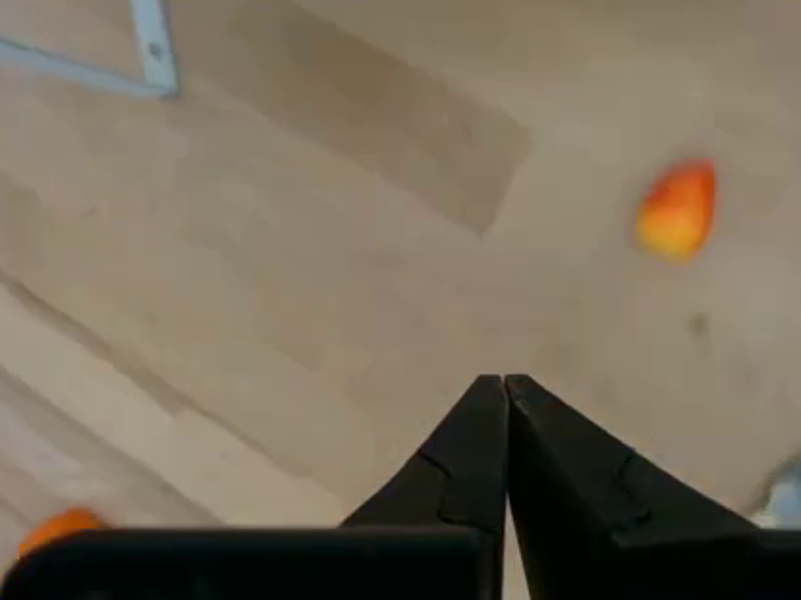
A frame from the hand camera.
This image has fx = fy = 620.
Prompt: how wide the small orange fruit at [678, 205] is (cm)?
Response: 2.3

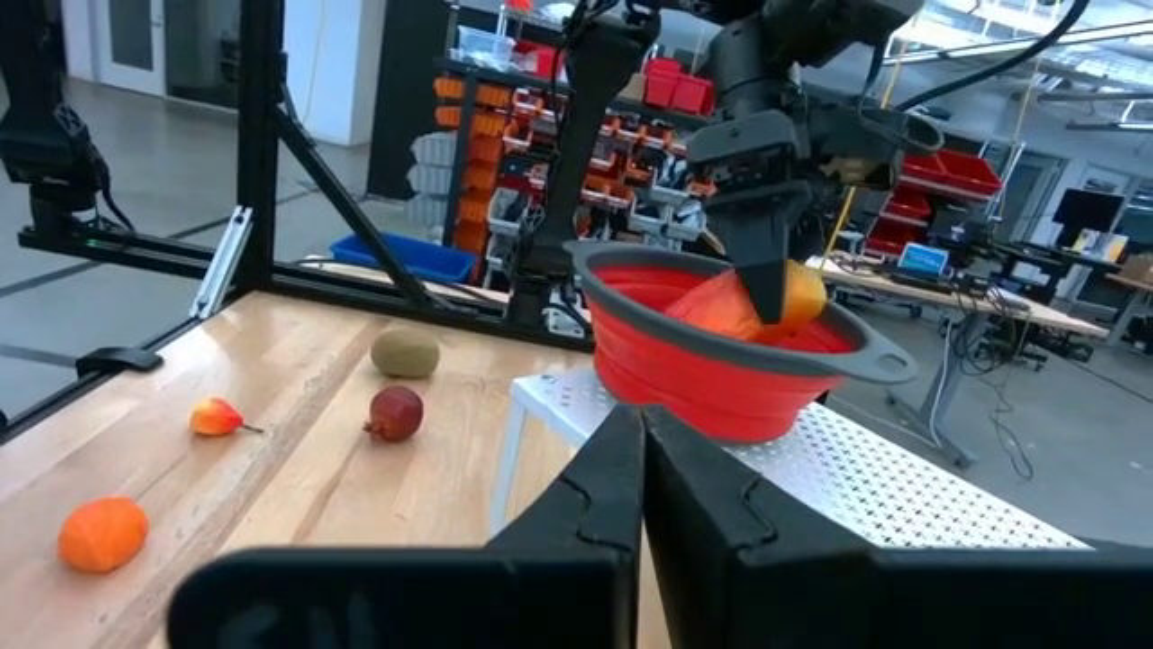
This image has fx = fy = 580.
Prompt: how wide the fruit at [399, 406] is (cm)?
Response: 4.4

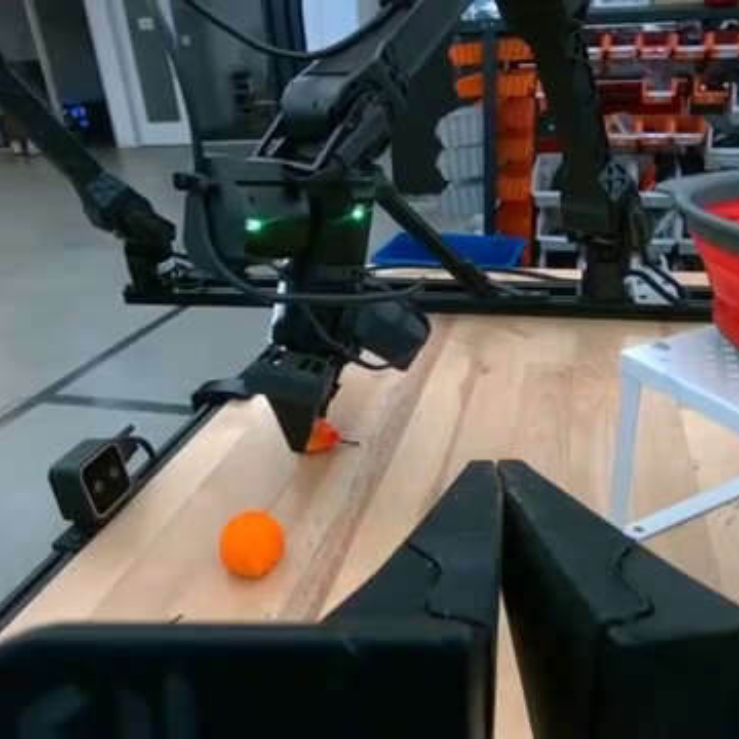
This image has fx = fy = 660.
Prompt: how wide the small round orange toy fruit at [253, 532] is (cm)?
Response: 3.8

